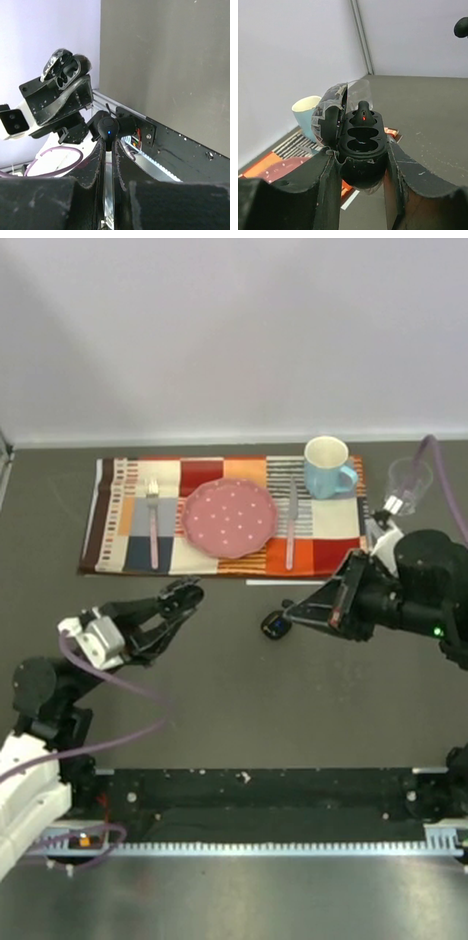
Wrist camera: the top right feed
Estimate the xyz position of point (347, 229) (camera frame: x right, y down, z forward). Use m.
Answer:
(-0.009, 0.195, 0.392)

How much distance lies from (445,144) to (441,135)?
3.2 centimetres

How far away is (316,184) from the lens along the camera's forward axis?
7.3 centimetres

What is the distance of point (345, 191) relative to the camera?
1.504ft

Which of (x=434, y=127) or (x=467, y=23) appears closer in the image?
(x=467, y=23)

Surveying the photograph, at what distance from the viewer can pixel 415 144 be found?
0.53m

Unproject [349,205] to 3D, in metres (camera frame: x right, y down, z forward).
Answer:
(-0.006, 0.170, 0.435)

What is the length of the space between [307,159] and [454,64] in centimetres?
60.5

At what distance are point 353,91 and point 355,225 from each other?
0.40 meters

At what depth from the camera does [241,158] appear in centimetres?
67.5

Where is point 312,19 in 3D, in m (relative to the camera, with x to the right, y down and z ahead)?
(-0.140, -0.335, 0.796)

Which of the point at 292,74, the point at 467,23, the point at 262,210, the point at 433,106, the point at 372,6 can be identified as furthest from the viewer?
the point at 372,6

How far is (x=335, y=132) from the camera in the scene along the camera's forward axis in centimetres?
10.9

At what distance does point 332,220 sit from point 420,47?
858mm

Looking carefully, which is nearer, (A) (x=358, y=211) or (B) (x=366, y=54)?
(A) (x=358, y=211)

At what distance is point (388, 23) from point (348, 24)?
16.2 centimetres

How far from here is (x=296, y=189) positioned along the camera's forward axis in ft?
0.22

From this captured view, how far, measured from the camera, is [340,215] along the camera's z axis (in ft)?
1.38

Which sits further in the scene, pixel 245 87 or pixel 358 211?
pixel 245 87

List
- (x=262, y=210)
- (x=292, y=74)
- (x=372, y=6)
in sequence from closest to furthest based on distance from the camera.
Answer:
(x=262, y=210) < (x=292, y=74) < (x=372, y=6)

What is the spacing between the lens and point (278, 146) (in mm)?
669

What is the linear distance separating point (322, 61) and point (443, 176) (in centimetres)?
60.1

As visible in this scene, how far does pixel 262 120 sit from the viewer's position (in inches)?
27.92
